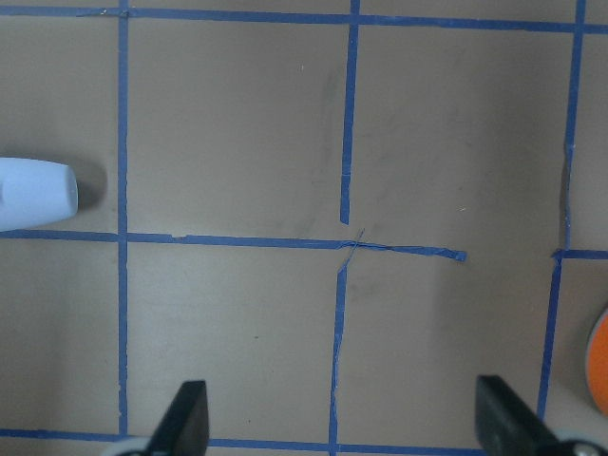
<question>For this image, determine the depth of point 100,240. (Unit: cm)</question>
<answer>48.8 cm.</answer>
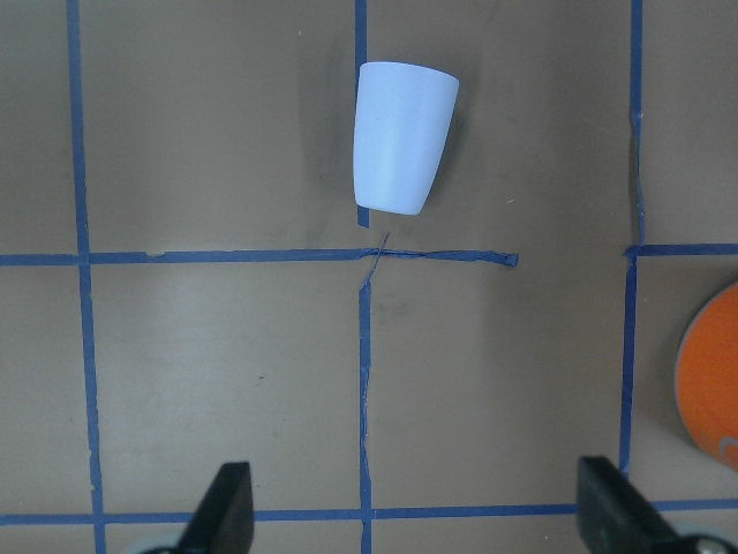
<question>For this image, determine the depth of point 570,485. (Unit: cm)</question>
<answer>48.6 cm.</answer>
